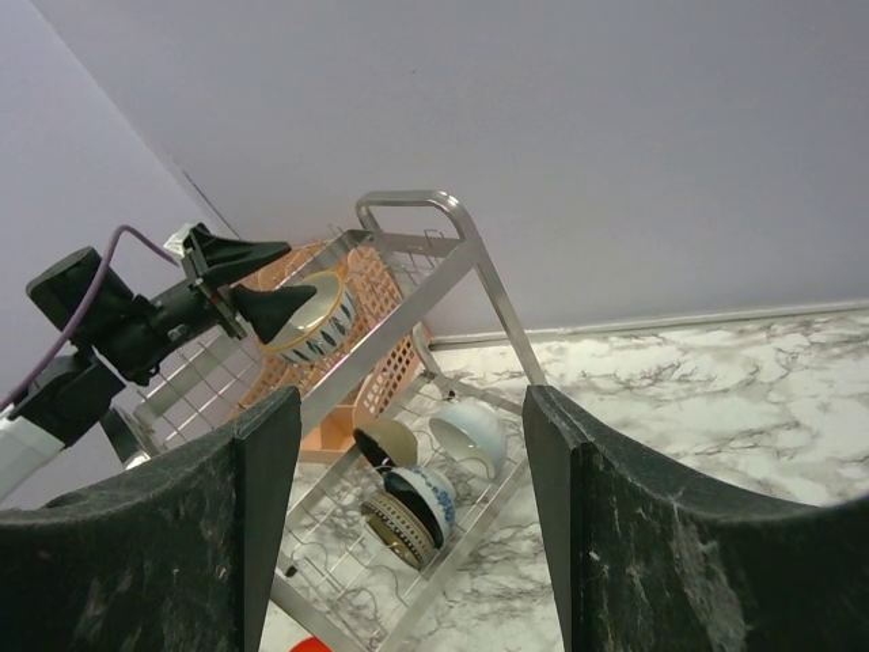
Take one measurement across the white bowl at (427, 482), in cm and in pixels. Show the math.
Real span ≈ 9.6 cm
Edges: (402, 468), (454, 525)
Span in pixels = √((454 − 402)² + (525 − 468)²) = 77 px
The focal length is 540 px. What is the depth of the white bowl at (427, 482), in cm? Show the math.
Depth = focal length × real span / span in pixels = 540 × 9.6 / 77 = 67.3 cm
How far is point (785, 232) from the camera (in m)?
0.717
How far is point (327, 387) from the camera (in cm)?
49.4
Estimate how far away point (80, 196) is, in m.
0.913
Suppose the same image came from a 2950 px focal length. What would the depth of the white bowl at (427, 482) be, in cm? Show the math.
Depth = focal length × real span / span in pixels = 2950 × 9.6 / 77 = 367.8 cm
